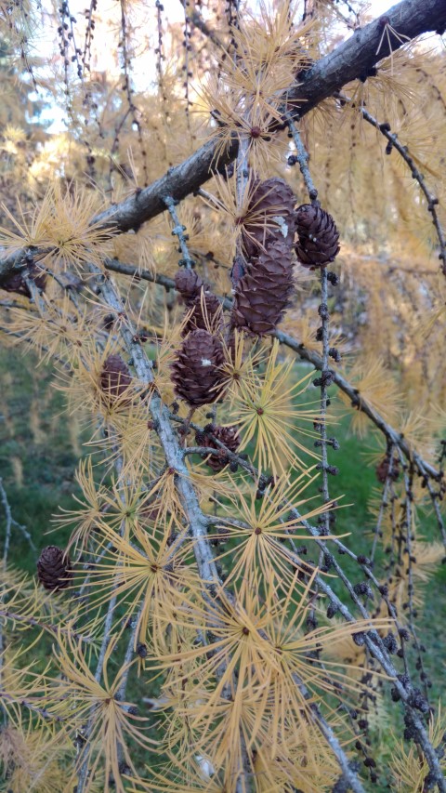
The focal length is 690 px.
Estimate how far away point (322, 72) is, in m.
0.264
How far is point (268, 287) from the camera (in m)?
0.224
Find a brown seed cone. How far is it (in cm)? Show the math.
Location: (264, 290)
Edges: (249, 329), (283, 241)
Apparent span = √((283 - 249)² + (329 - 241)²) = 94 px
Real span ≈ 3.1 cm
Depth = focal length · real span / apparent span = 690 · 3.1 / 94 = 22.8 cm
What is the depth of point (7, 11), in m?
0.324
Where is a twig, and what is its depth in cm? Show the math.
Location: (179, 234)
Edges: (168, 195), (190, 269)
Apparent span = √((190 - 168)² + (269 - 195)²) = 77 px
Real span ≈ 3.0 cm
Depth = focal length · real span / apparent span = 690 · 3.0 / 77 = 26.9 cm
